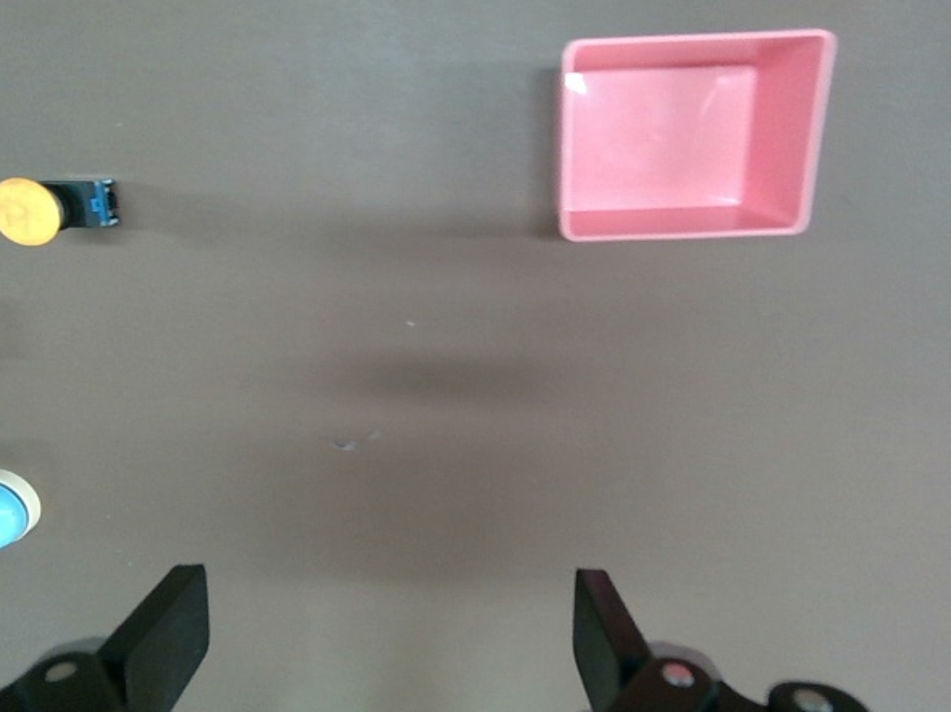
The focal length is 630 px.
- Please give the three-axis offset from the jaws to the pink box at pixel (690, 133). Measure in cm. Roughly is fine.
= 18 right, 18 up and 27 forward
- Please give the three-axis offset from the jaws to the yellow button. Measure in cm. Roughly is fine.
= 23 left, 12 up and 21 forward
